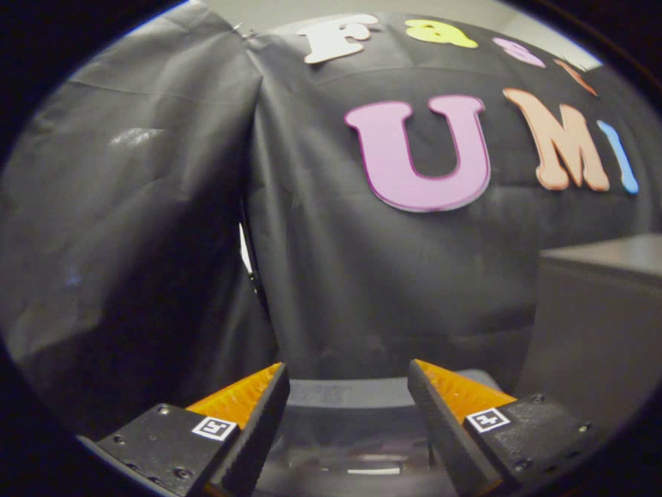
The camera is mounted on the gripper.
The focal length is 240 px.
Q: Do you think the spot at pixel <497, 254> or the spot at pixel <156, 273> is closer to the camera?
A: the spot at pixel <156, 273>
Q: Do you think the spot at pixel <213, 168> or the spot at pixel <495, 400> is closer to the camera?
A: the spot at pixel <495, 400>
Q: camera to the spot at pixel <491, 141> distance pls
(in centimetres)
A: approximately 33.5 cm
Q: What's the z-distance of the spot at pixel <500, 288> from the camera? (in centimetres)
A: approximately 34.9 cm
